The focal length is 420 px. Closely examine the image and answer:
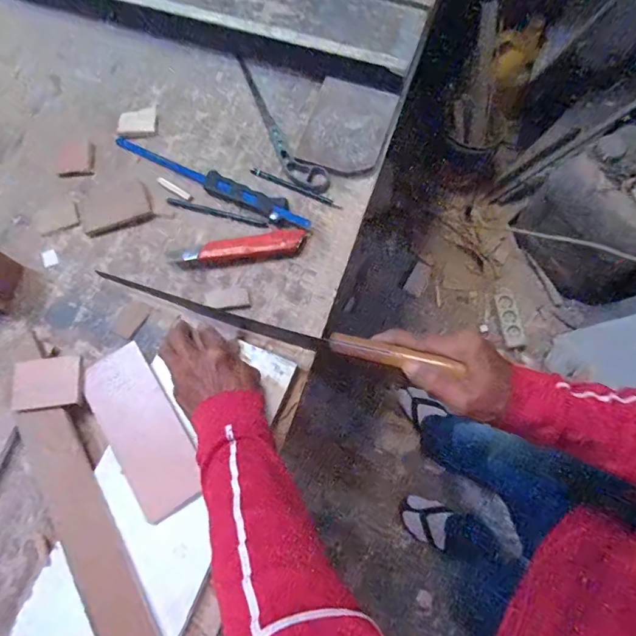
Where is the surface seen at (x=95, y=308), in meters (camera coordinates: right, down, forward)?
(-0.278, -0.012, 0.532)

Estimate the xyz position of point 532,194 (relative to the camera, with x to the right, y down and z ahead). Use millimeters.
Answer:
(639, -369, 1265)

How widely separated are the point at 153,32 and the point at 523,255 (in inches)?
43.98

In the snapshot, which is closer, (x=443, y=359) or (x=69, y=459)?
(x=443, y=359)

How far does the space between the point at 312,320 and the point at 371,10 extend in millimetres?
480

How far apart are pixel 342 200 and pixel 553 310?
3.261 ft

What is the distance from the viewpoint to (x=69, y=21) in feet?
2.170

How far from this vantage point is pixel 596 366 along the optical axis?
116.0cm

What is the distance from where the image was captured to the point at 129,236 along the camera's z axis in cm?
56.0

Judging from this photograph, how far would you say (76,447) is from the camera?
0.461 m

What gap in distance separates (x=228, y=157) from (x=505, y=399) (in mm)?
468

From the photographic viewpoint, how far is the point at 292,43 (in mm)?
581

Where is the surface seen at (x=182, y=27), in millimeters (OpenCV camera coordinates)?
(-208, -447, 653)

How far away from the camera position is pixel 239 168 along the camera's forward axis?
585 mm

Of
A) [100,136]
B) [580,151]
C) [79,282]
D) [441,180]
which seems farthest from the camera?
[441,180]

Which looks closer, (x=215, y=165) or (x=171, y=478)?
(x=171, y=478)

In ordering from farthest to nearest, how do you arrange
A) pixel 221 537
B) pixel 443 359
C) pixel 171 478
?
pixel 171 478 → pixel 443 359 → pixel 221 537

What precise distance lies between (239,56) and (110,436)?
1.854 feet

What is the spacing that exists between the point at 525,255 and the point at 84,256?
1.197 metres

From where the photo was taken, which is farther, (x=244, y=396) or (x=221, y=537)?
(x=244, y=396)

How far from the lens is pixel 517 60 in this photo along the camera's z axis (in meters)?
1.178

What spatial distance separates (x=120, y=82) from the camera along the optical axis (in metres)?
0.639

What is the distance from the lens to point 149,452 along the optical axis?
0.457 meters
